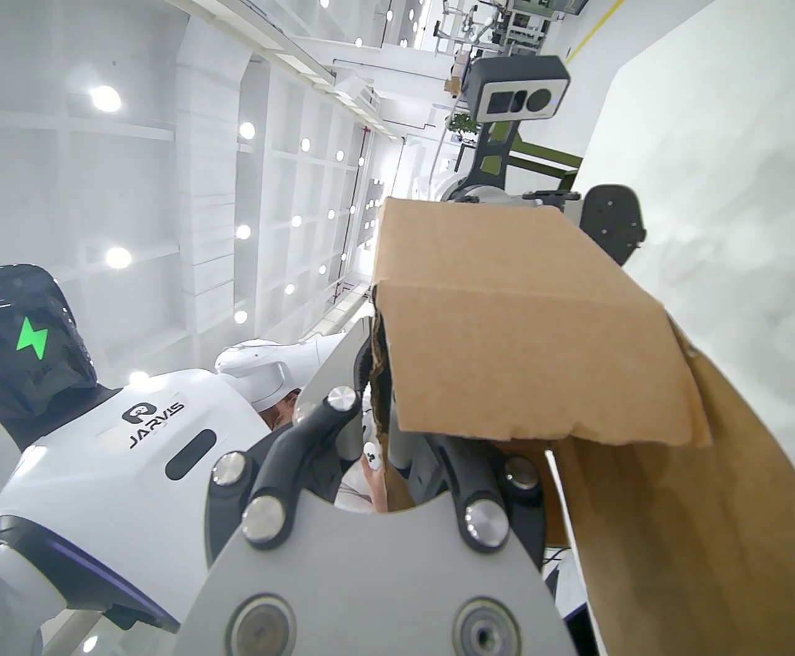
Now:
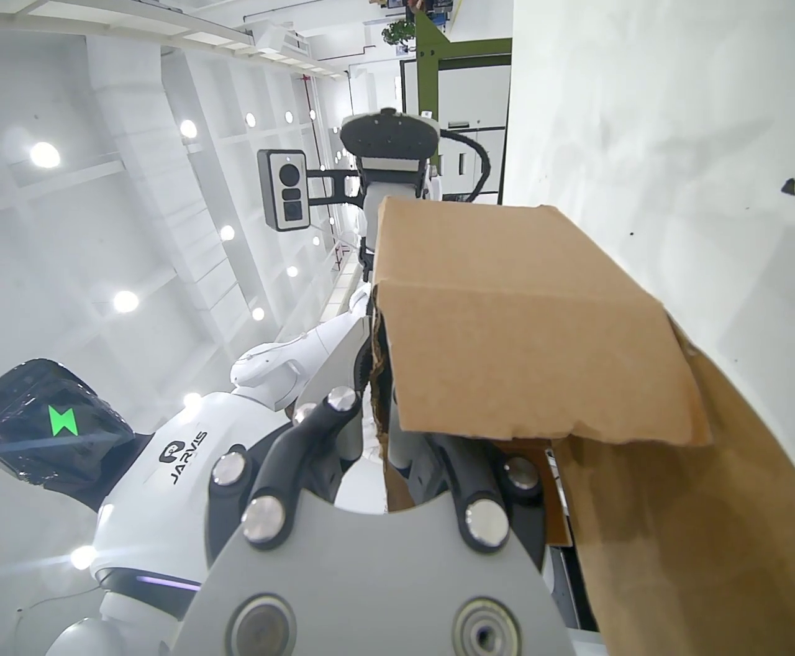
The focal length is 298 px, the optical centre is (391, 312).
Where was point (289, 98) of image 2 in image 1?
[345, 140]
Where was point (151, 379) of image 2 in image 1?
[106, 343]
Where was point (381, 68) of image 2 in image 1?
[433, 146]
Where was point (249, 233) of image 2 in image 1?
[263, 240]
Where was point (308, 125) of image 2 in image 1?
[353, 169]
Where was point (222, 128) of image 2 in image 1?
[277, 141]
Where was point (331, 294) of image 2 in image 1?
[317, 323]
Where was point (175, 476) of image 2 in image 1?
[134, 440]
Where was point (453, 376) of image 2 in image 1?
moved
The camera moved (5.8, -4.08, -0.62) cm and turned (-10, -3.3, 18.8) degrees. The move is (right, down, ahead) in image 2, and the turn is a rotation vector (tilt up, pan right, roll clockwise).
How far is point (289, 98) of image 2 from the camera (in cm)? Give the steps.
In image 1: (345, 140)
Lens distortion: too large to triangulate
Depth ≈ 538.8 cm
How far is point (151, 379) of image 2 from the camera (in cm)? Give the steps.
In image 1: (106, 343)
Lens distortion: too large to triangulate
Depth ≈ 359.8 cm
